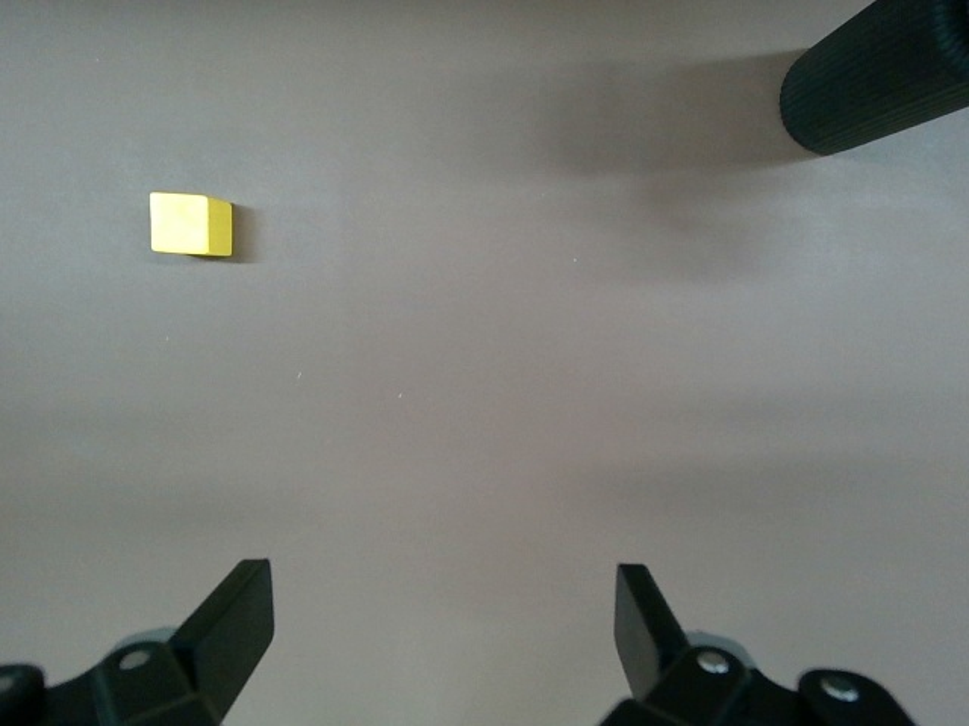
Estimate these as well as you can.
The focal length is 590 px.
Suppose the image is rotated 180 degrees. Which of the yellow block at (x=190, y=223) or the black cylinder at (x=889, y=71) would end up nearer the top edge?
The yellow block

Suppose the black cylinder at (x=889, y=71) got nudged directly away from the yellow block at (x=190, y=223). Would it move to the right or left in the image?
Right

If the black cylinder at (x=889, y=71) is dragged toward the yellow block at (x=190, y=223), which side of the black cylinder at (x=889, y=71) leads, left or right?
Left

